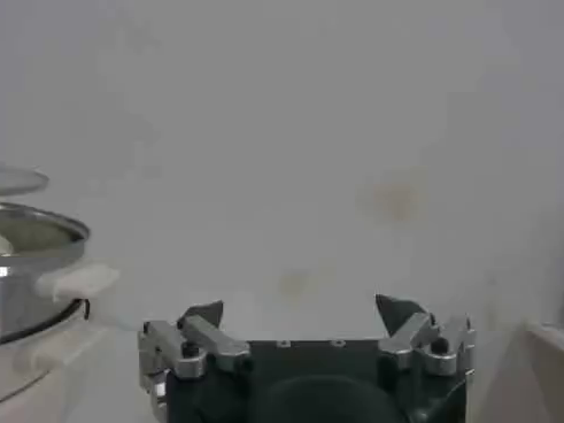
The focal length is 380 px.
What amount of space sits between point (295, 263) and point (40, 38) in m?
0.596

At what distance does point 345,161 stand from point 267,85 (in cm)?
19.0

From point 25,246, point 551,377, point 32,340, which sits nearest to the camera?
point 32,340

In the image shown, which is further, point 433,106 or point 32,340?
point 433,106

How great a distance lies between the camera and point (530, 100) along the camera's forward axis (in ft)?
2.205

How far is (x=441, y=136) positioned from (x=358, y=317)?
0.356m

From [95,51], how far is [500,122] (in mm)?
724

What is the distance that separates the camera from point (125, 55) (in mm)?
668

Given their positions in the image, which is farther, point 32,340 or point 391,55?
point 391,55

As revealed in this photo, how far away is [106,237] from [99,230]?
0.017 meters

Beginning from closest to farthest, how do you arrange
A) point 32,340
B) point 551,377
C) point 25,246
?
point 32,340 < point 25,246 < point 551,377

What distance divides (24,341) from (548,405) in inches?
31.32

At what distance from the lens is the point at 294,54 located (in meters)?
0.667

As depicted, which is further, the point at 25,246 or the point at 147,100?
the point at 147,100

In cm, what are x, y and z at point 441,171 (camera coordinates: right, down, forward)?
(28.4, -7.0, 67.3)

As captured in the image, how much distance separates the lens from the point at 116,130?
2.199 feet

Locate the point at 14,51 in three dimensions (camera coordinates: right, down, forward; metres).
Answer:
(-0.468, -0.280, 0.669)

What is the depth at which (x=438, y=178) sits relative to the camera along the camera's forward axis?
67.4cm

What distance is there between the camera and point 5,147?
67.1 centimetres

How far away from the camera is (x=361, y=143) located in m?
0.671

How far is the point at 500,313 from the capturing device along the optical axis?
2.246 feet

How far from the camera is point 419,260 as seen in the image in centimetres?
67.9

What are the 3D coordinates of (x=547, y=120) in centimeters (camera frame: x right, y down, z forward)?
(47.6, -16.3, 67.3)
